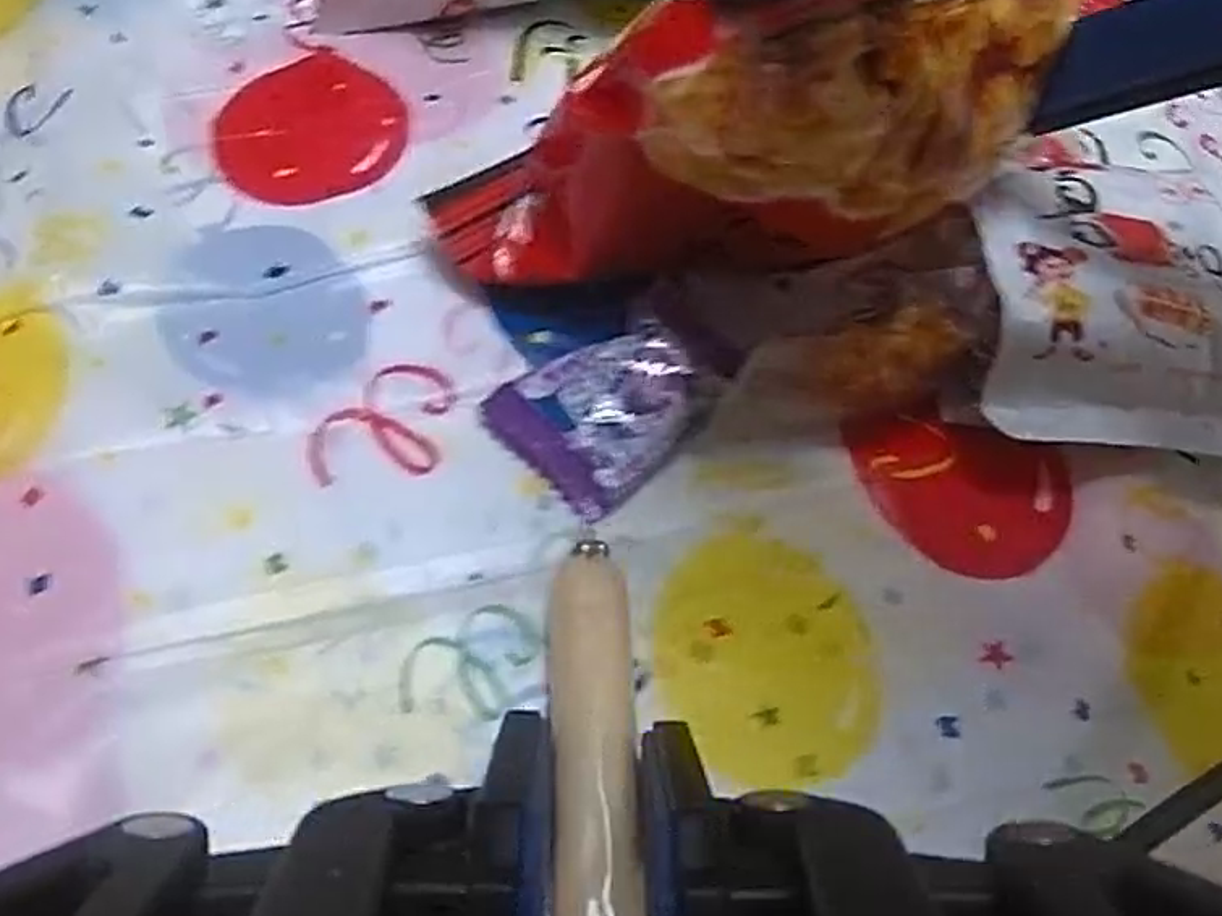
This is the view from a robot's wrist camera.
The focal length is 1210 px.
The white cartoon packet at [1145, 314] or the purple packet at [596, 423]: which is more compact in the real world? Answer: The purple packet
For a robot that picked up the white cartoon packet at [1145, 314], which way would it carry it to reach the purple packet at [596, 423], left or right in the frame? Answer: Left
